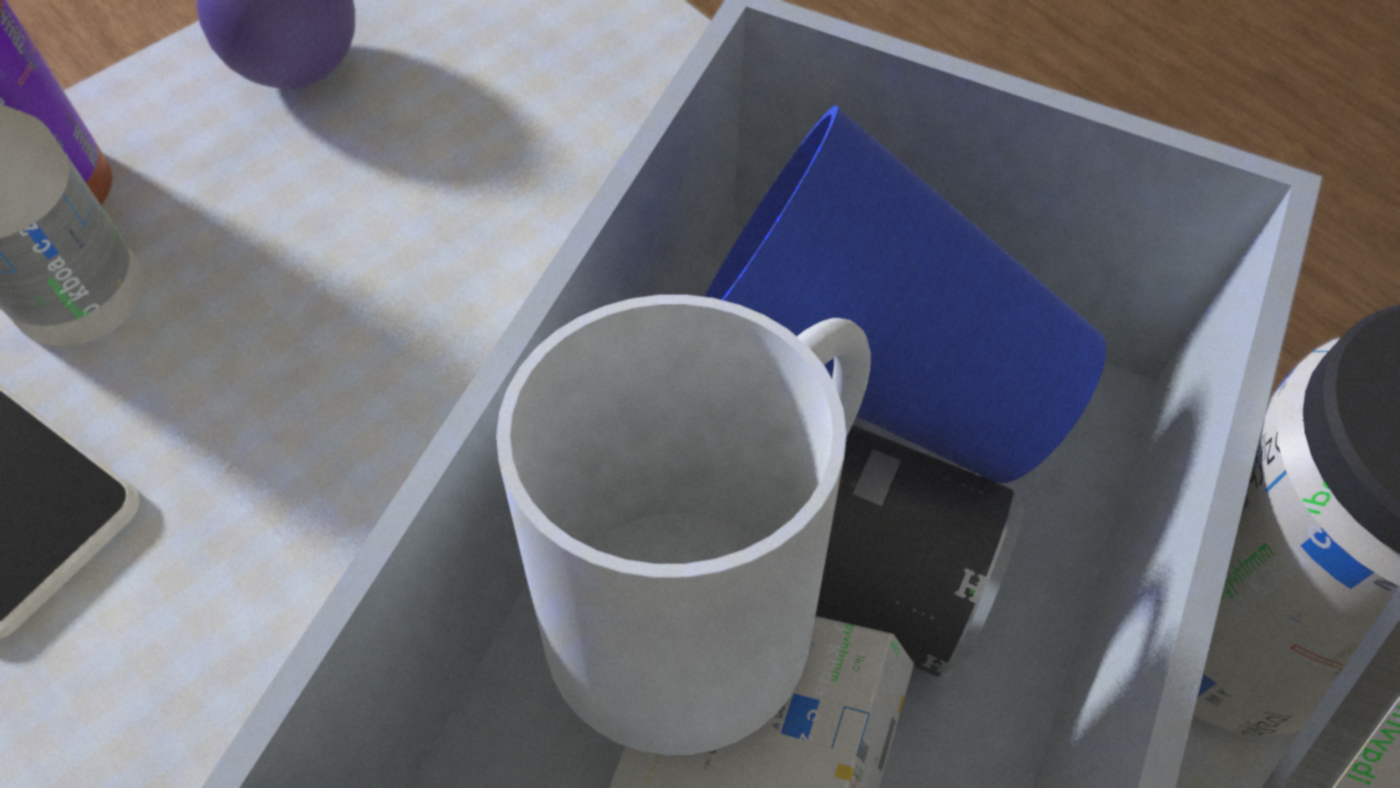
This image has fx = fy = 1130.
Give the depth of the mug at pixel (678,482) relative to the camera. 34.0 centimeters
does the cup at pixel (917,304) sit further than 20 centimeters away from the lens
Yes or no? yes
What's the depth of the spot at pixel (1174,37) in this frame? 190.5 centimeters
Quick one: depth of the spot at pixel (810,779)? 31.0 centimeters
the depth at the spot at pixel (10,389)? 44.5 centimeters
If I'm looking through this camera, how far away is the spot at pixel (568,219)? 49.3 centimeters
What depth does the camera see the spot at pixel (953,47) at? 188.5 centimeters
